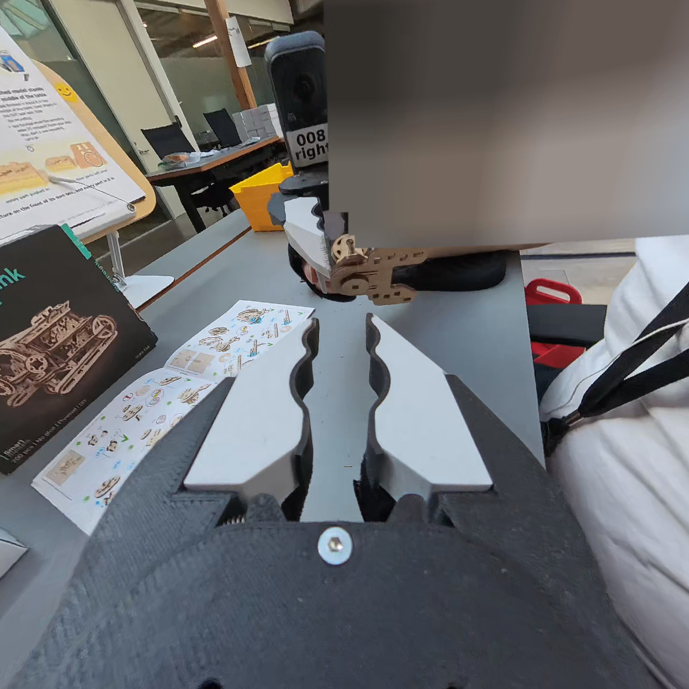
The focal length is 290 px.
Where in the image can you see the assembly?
(369,276)

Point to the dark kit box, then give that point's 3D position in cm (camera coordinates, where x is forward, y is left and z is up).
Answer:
(56, 343), at (30.4, 30.4, 0.1)

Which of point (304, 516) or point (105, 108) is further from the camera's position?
point (105, 108)

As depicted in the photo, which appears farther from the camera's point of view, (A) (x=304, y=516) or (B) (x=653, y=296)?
(B) (x=653, y=296)

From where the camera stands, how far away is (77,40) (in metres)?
3.357

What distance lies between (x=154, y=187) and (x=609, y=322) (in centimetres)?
546.2

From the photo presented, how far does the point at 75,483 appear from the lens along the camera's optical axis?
25.8 centimetres

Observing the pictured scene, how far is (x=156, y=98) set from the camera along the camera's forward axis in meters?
4.248

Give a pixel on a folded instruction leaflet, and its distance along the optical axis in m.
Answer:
[209,373], 0.336 m

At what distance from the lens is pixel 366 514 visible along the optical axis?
19.8cm

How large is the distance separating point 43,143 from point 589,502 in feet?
2.494

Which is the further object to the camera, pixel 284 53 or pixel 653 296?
pixel 653 296

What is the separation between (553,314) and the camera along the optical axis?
0.471 meters

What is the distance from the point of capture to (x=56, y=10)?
3083 millimetres

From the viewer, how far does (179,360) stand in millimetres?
362

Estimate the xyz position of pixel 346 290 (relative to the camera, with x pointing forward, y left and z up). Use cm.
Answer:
(15.6, -0.1, 2.9)

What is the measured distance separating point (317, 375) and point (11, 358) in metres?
0.291

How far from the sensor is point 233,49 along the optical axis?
363.5 centimetres

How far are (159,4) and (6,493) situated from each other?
676.4 centimetres

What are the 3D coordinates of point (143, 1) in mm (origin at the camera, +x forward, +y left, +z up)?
(3966, 2760, 4699)
